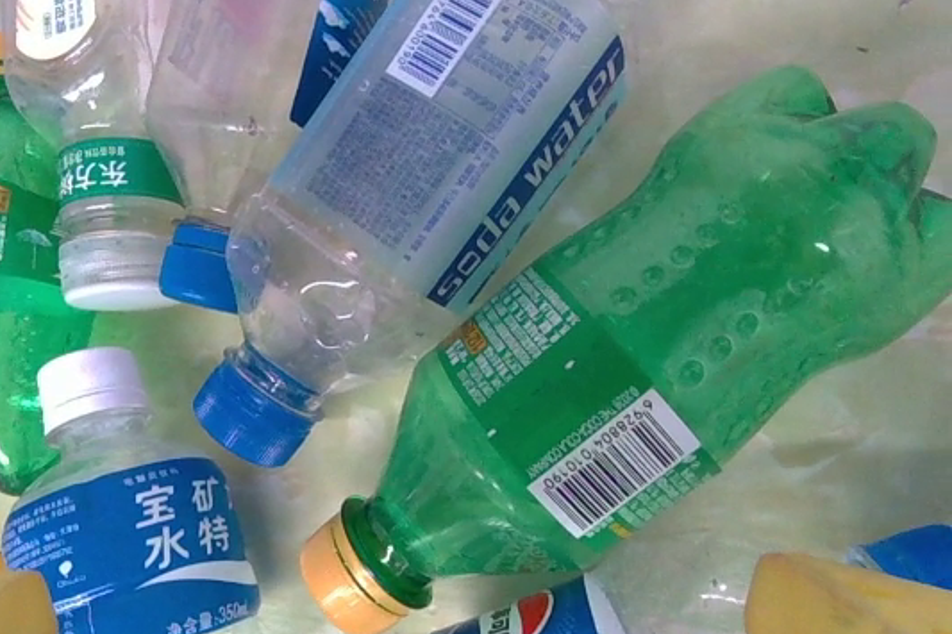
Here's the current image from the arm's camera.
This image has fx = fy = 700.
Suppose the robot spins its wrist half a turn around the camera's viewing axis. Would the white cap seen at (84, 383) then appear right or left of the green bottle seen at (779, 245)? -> right
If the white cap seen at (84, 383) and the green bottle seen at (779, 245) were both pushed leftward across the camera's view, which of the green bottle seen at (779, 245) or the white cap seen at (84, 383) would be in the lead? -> the white cap
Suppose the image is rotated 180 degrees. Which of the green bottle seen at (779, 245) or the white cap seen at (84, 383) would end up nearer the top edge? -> the white cap
